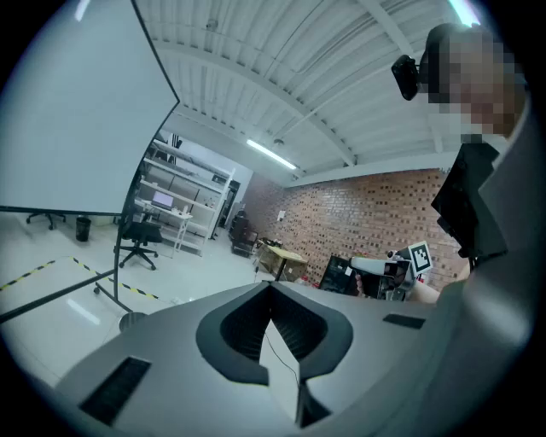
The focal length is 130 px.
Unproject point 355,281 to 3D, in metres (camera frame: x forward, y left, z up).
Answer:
(1.242, -1.002, -0.781)

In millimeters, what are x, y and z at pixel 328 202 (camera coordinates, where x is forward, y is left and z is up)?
(2491, -1197, 238)

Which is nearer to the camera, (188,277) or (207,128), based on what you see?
(188,277)

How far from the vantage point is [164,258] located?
172.5 centimetres

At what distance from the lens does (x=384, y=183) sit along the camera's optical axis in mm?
1590

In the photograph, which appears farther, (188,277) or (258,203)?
(258,203)

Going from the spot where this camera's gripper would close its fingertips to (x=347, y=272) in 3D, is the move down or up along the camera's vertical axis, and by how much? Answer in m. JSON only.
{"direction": "down", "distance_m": 0.622}

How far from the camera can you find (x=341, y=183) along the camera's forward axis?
2344 millimetres

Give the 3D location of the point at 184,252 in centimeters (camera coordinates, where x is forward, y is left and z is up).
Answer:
(233.2, 174.5, -78.4)

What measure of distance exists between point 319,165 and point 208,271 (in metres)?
3.413

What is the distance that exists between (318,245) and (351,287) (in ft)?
3.625

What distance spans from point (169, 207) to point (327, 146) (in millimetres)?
3220

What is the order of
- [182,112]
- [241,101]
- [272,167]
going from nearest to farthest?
[241,101], [182,112], [272,167]

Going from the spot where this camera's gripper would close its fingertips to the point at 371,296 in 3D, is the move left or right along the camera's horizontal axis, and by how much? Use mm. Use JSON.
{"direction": "right", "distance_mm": 243}

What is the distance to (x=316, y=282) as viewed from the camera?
201.1 cm

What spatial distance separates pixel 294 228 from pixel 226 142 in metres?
2.882

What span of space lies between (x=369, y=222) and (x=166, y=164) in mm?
5323

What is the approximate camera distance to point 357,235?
172.4 centimetres

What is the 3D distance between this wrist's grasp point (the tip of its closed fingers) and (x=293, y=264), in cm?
278.4

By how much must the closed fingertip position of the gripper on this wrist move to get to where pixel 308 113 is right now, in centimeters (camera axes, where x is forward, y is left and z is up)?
(151.0, -58.6, 159.4)

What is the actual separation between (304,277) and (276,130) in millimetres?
2866

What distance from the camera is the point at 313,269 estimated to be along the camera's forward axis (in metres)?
2.177

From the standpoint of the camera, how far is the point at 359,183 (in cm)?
199.2

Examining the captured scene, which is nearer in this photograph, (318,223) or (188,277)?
(188,277)

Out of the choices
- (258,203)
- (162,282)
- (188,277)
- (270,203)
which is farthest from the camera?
(258,203)

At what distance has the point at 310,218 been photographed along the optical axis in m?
2.732

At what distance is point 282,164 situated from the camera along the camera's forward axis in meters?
3.506
